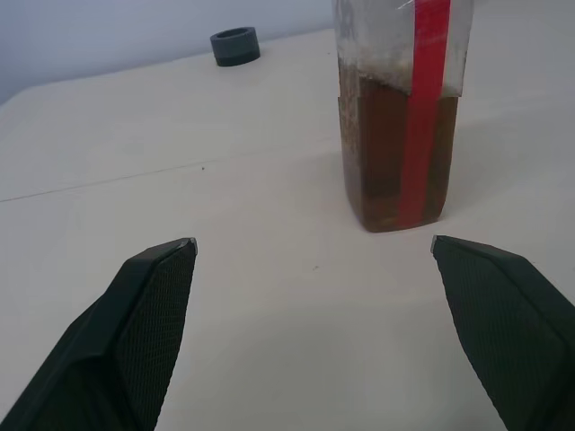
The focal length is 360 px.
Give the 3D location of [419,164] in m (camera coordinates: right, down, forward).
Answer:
(0.058, -0.024, 0.159)

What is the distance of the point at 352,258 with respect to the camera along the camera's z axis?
0.168m

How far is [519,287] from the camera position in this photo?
0.067 meters

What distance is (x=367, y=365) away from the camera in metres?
0.118

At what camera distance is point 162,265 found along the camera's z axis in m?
0.076

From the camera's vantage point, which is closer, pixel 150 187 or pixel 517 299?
pixel 517 299

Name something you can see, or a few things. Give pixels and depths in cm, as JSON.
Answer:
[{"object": "reddish-brown drink", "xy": [395, 149], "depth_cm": 15.5}]

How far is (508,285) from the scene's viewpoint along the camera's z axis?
6.9 centimetres

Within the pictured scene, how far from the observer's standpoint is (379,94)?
142 mm

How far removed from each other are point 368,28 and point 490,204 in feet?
0.358

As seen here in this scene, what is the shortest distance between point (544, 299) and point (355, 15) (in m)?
0.114

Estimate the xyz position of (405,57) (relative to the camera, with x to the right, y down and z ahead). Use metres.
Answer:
(0.044, -0.061, 0.133)

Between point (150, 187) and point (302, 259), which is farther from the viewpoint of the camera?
point (150, 187)

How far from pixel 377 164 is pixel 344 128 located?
31mm

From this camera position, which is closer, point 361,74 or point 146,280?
point 146,280

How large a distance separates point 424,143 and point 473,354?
9.7cm

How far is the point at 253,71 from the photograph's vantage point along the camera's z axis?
0.440 m

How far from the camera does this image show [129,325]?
62mm
